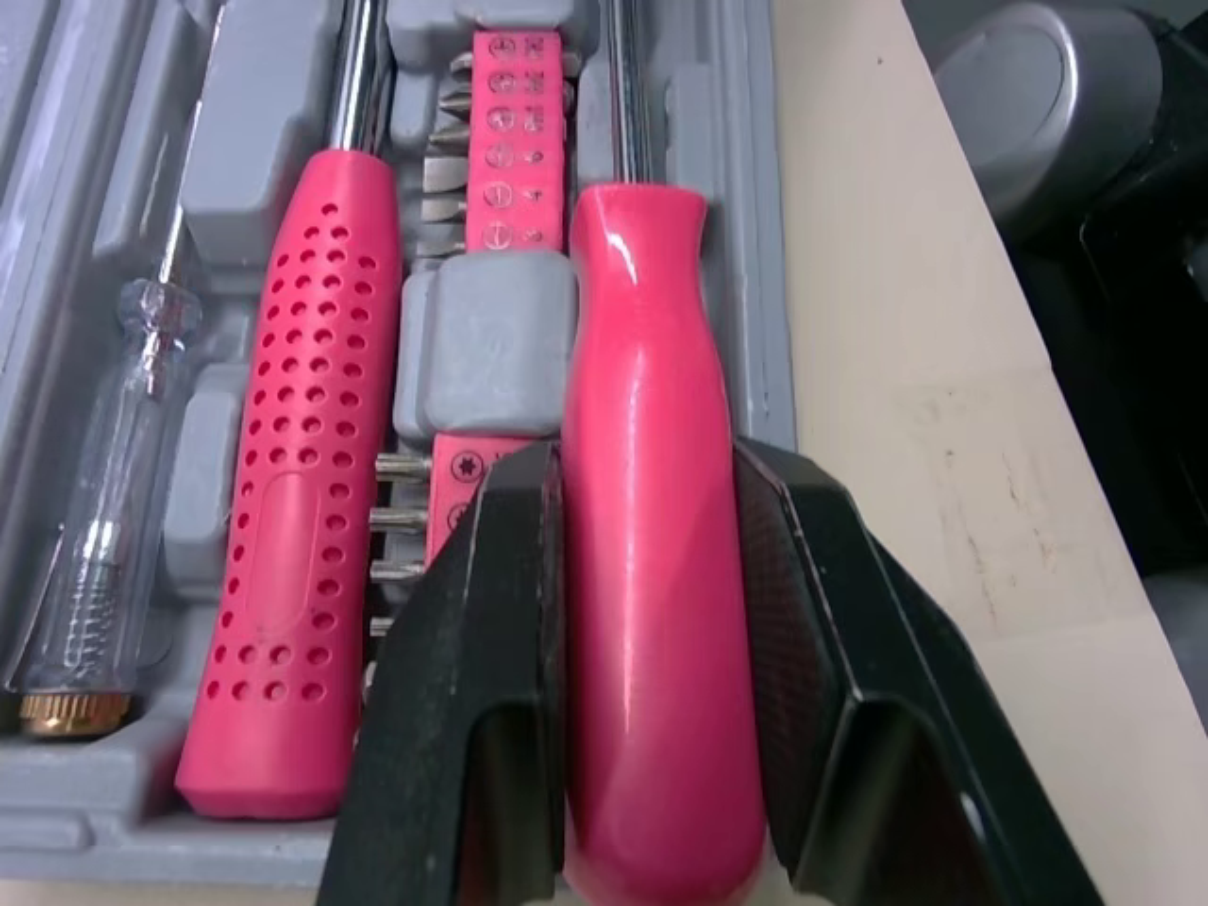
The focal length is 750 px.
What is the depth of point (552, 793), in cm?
6.4
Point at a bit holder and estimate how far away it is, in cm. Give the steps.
Position in the image: (495, 133)
Edges: (469, 139), (565, 142)
Span in pixels = √((565 - 469)² + (142 - 139)²) = 96 px
Real span ≈ 1.6 cm
Depth = focal length × real span / span in pixels = 750 × 1.6 / 96 = 12.5 cm
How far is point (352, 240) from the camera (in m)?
0.112
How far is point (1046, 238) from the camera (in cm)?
29.8
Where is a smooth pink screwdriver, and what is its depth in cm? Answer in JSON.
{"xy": [652, 569], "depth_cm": 7.8}
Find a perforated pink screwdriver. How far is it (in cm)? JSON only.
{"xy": [293, 491], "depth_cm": 9.8}
